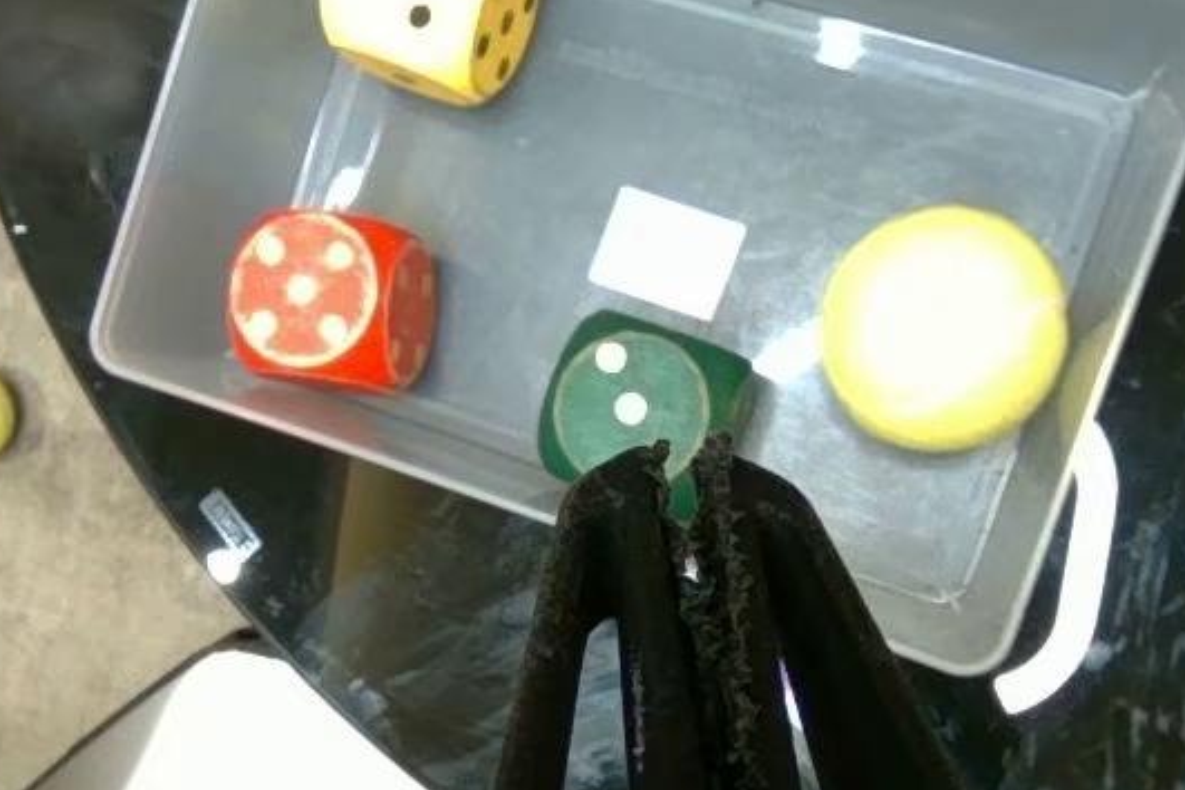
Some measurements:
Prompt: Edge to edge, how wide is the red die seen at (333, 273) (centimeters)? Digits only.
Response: 6.1

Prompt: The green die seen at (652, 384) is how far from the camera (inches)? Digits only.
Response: 15.3

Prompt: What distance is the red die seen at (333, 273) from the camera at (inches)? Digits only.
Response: 16.1

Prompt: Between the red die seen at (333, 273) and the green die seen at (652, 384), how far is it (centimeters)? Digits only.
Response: 9.7

